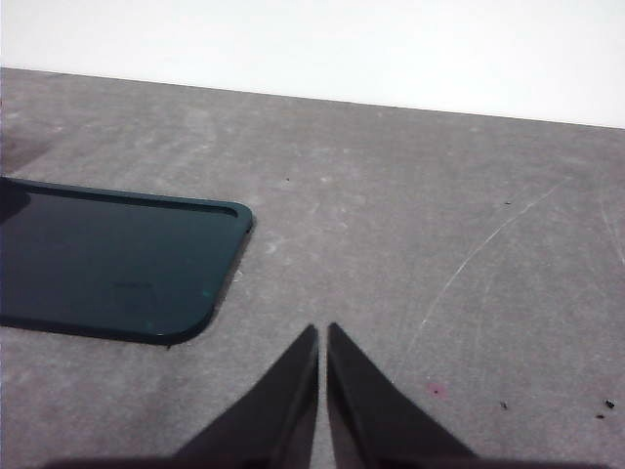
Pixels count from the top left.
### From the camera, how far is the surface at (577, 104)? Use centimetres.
65.1 centimetres

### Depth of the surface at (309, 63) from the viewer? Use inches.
26.2 inches

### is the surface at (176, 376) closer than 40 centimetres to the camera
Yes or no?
Yes

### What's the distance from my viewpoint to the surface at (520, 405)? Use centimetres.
24.4 centimetres

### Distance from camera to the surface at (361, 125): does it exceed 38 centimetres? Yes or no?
Yes

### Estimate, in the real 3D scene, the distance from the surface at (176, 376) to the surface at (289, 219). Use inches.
7.2 inches

